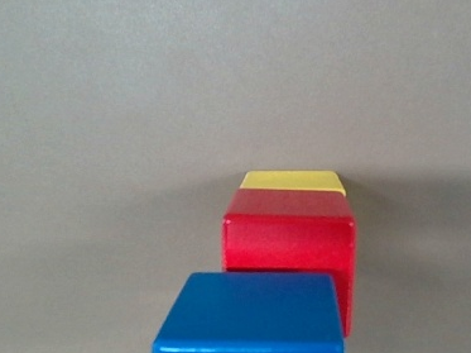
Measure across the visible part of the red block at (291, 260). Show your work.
Physical size ≈ 4.8 cm
Endpoints: (222, 258), (354, 263)
Size in pixels = sqrt((354 - 222)^2 + (263 - 258)^2) = 132 px
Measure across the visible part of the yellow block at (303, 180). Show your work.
Physical size ≈ 5.2 cm
Endpoints: (245, 176), (342, 183)
Size in pixels = sqrt((342 - 245)^2 + (183 - 176)^2) = 97 px
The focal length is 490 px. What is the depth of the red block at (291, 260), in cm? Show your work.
Depth = focal length * physical size / size in pixels = 490 * 4.8 / 132 = 17.8 cm
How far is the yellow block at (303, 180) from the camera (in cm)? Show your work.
Depth = focal length * physical size / size in pixels = 490 * 5.2 / 97 = 26.3 cm
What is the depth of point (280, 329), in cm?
13.0
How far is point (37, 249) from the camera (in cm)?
28.3
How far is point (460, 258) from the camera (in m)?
0.284
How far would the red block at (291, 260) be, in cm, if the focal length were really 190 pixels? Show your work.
Depth = focal length * physical size / size in pixels = 190 * 4.8 / 132 = 6.9 cm
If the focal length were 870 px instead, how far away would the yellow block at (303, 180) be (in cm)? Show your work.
Depth = focal length * physical size / size in pixels = 870 * 5.2 / 97 = 46.6 cm
